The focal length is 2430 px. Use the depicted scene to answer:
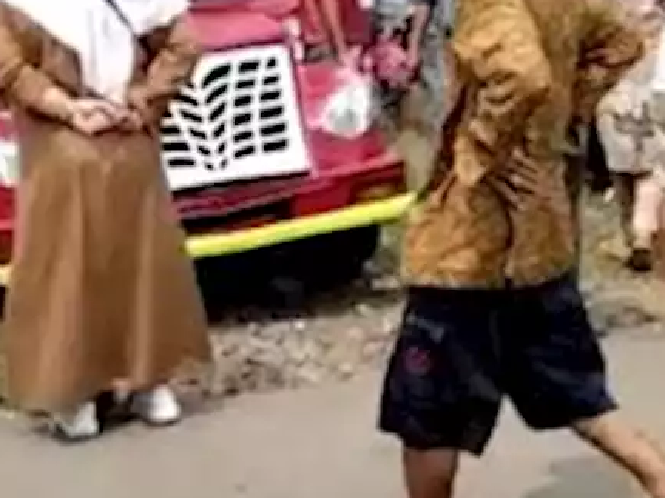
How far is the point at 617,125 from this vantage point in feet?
32.9

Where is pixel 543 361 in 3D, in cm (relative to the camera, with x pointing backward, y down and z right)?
(-541, 25, 47)

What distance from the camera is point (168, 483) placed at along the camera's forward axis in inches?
268

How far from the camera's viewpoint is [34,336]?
7352 mm

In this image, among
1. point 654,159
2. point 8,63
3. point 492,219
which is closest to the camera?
point 492,219

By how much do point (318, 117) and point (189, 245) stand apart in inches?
39.6

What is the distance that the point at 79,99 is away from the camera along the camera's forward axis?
24.0 feet

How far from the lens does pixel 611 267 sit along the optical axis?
391 inches

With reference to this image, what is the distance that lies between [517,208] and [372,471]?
1671 millimetres

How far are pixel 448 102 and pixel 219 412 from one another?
260 centimetres

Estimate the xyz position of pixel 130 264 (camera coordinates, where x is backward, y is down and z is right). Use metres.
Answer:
(-7.42, 0.05, -0.62)

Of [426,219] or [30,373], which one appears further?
[30,373]

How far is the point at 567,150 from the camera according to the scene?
5463mm

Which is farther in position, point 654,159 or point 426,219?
point 654,159

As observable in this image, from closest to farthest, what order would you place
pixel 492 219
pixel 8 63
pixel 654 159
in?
pixel 492 219 < pixel 8 63 < pixel 654 159

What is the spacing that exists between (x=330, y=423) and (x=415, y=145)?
5524 mm

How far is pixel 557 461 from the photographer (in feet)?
22.1

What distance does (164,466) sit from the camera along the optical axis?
23.1 ft

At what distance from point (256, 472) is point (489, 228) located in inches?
70.4

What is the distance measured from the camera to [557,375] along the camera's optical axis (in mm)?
5402

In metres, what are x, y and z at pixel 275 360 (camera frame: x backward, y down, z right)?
(-8.56, 0.39, -0.20)

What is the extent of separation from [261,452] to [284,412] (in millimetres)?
558
